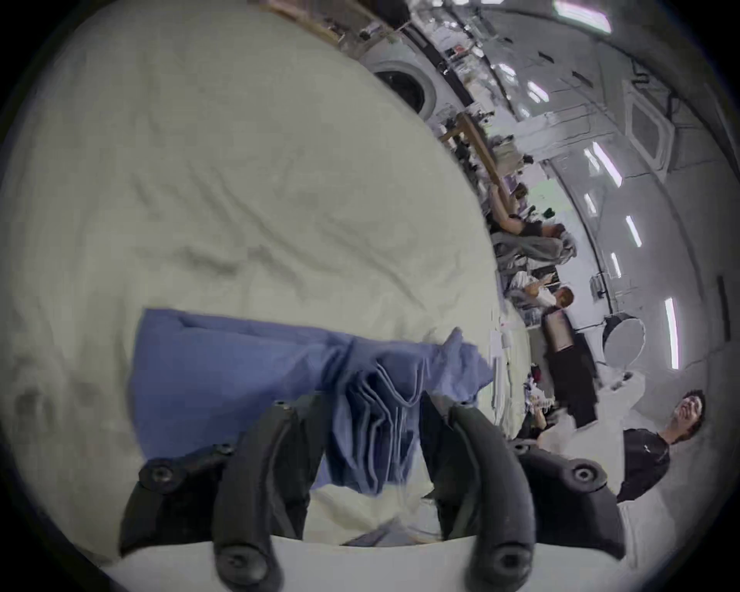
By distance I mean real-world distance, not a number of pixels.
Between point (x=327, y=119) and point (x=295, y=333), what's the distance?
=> About 0.304 m.
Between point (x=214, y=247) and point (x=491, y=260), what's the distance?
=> About 1.021 m.
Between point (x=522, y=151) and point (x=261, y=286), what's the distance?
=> About 7.092 m.
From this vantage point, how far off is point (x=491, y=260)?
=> About 0.894 m.
